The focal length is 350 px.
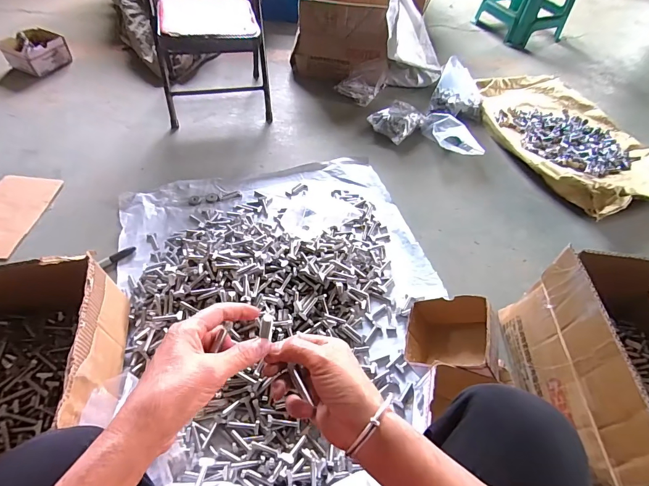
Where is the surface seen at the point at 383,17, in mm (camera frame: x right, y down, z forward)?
(196, -750, 1173)

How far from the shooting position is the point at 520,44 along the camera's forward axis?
1680mm

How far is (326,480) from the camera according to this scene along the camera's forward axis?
565 mm

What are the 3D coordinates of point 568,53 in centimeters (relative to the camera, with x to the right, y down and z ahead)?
(115.2, -89.5, 166.4)

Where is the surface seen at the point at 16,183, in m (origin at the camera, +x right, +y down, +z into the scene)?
(-0.818, -0.158, 0.936)

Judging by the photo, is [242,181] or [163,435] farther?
[242,181]

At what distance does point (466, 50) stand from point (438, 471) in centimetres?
179.3

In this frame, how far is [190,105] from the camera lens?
1213mm

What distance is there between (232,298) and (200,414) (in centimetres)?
20.8

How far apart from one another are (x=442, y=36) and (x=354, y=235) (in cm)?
131.2

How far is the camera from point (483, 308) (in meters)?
0.644

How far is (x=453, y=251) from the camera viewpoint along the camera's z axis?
0.912 metres

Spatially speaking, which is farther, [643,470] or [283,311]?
[283,311]

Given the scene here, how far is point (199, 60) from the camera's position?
1.394m

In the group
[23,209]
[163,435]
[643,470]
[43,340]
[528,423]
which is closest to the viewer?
[163,435]

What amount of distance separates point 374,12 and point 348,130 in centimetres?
39.6

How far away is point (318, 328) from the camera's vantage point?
27.96 inches

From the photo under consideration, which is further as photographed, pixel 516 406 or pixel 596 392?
pixel 596 392

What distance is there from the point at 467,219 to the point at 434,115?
41.8cm

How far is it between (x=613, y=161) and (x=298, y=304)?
1141 millimetres

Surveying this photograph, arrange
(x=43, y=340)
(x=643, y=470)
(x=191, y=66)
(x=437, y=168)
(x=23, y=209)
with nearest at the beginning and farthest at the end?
(x=643, y=470) < (x=43, y=340) < (x=23, y=209) < (x=437, y=168) < (x=191, y=66)

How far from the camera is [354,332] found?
0.727 meters

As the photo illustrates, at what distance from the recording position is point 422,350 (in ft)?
2.338
